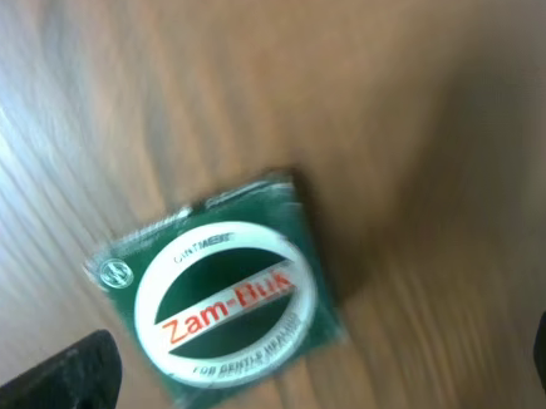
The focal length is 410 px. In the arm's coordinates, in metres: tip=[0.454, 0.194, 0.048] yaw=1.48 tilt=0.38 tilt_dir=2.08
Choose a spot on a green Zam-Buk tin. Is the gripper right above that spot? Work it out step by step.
Green Zam-Buk tin: at (212, 281)
Spot straight below the gripper: (280, 296)
Error right in the picture ≈ -0.021 m
Error up in the picture ≈ 0.007 m
Picture right, in the arm's axes = (cos(yaw), sin(yaw)) = (cos(1.48), sin(1.48)) = (0.091, 0.996)
Picture up, in the arm's axes = (-sin(yaw), cos(yaw)) = (-0.996, 0.091)
Move = error right * picture right + error up * picture up = -0.021 * (0.091, 0.996) + 0.007 * (-0.996, 0.091) = (-0.009, -0.020) m
New position = tip + move = (0.454, 0.194) + (-0.009, -0.020) = (0.445, 0.174) m
Distance to move = sqrt((-0.009)^2 + (-0.020)^2) = 0.022 m
Lined up (within 0.02 m)? 0.022 >= 0.02, so no
